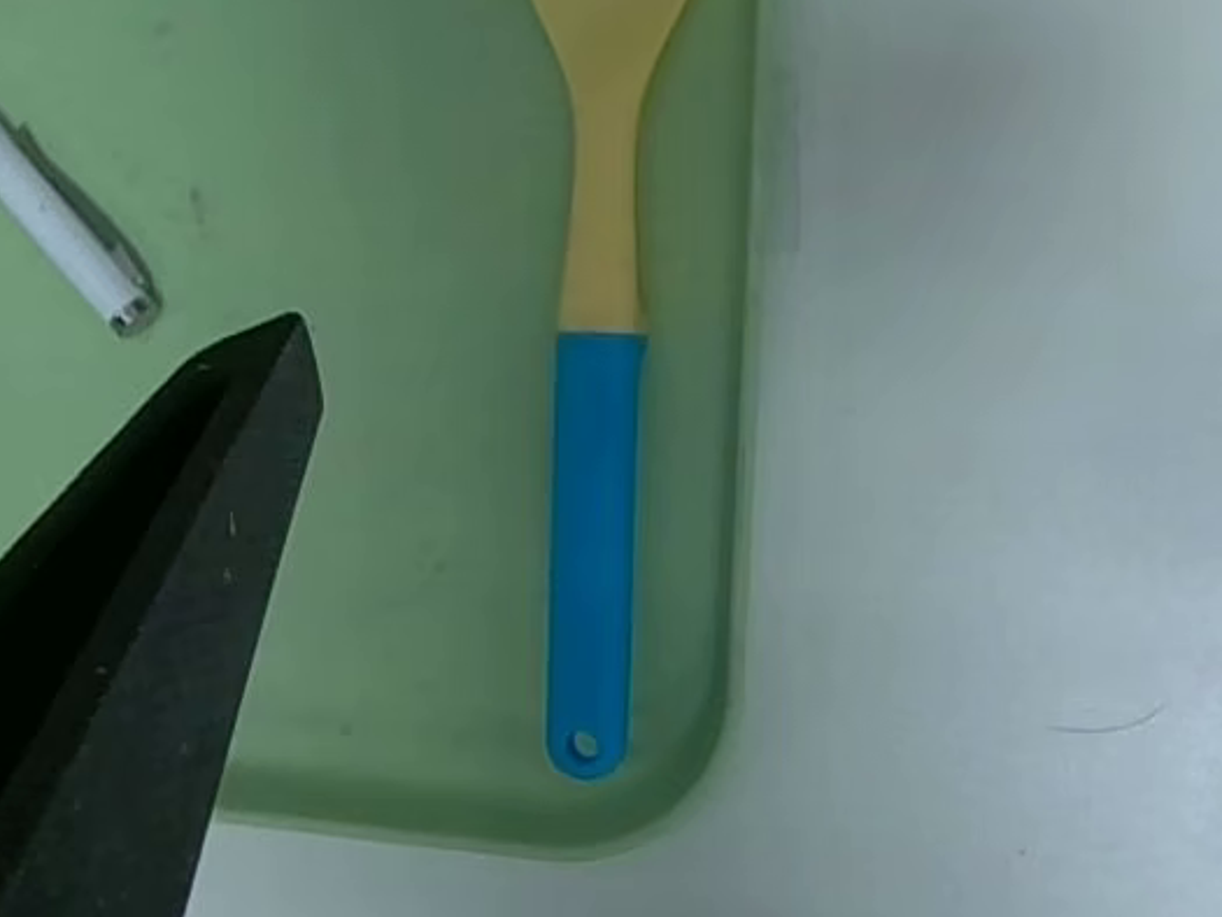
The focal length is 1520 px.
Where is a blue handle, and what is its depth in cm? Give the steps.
Position in the image: (594, 461)
Edges: (582, 778), (601, 334)
Span in the image = √((601 - 582)² + (778 - 334)²) = 444 px
Real span ≈ 7.8 cm
Depth = focal length · real span / span in the image = 1520 · 7.8 / 444 = 26.7 cm
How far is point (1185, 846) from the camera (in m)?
0.270
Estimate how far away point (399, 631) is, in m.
0.285
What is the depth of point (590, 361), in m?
0.258
